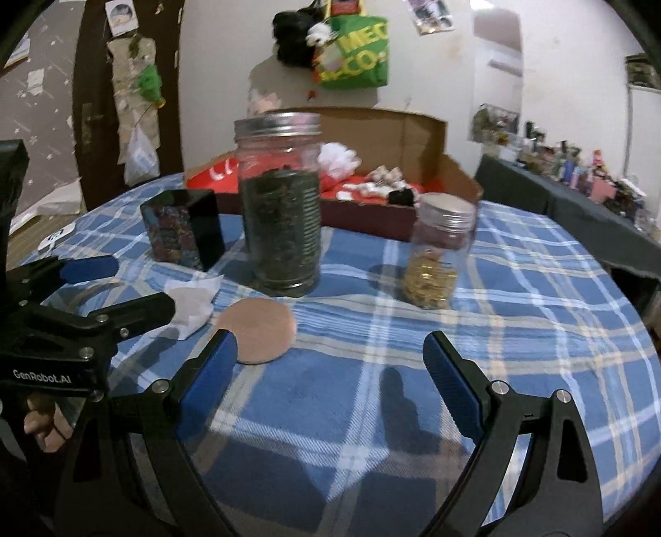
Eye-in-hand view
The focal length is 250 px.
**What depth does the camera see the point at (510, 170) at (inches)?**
30.5 inches

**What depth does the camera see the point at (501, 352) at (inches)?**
5.4 inches

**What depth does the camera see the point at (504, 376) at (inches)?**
4.8 inches

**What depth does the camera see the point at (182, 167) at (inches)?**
57.9 inches

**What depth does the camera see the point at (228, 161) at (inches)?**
14.8 inches

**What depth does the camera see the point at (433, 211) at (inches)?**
5.8 inches

